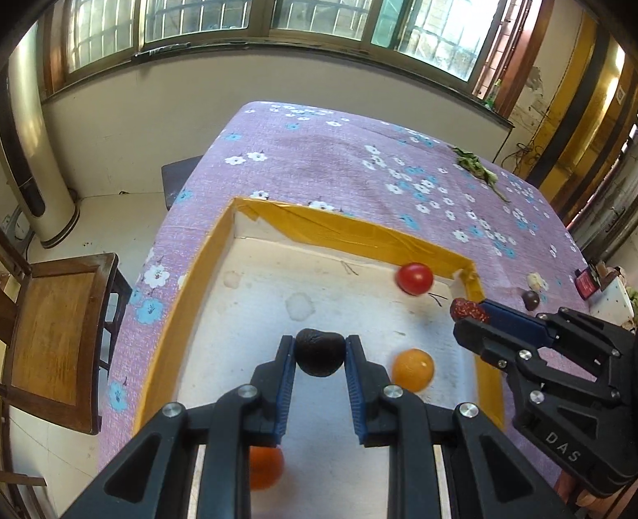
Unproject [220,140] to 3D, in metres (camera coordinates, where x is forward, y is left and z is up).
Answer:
(0.335, 0.148, 0.183)

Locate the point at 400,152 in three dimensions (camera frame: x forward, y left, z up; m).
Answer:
(0.419, -0.149, 0.198)

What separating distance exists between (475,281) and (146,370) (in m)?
0.279

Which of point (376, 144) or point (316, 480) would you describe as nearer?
point (316, 480)

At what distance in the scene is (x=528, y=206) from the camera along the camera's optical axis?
46.7cm

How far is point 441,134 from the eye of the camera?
1095 millimetres

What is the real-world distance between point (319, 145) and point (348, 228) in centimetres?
20.2

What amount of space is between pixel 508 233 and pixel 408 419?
16.85 inches

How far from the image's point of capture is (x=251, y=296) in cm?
18.5

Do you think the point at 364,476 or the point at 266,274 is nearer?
the point at 364,476

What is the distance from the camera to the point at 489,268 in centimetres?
27.4

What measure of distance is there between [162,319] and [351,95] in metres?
1.163

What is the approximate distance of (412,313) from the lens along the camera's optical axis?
0.209m

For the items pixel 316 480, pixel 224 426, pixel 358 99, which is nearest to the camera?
pixel 224 426

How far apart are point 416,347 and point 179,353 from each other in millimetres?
177

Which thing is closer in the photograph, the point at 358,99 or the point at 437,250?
the point at 437,250

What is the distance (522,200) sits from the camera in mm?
475

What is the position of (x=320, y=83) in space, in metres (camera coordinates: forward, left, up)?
(0.921, -0.006, 0.781)

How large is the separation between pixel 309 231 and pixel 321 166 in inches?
5.95

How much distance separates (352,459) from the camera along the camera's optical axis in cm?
12.6

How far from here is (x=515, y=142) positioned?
41.81 inches

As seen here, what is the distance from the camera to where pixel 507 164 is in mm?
1170

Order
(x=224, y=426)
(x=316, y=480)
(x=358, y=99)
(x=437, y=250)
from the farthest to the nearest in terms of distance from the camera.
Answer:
(x=358, y=99)
(x=437, y=250)
(x=316, y=480)
(x=224, y=426)
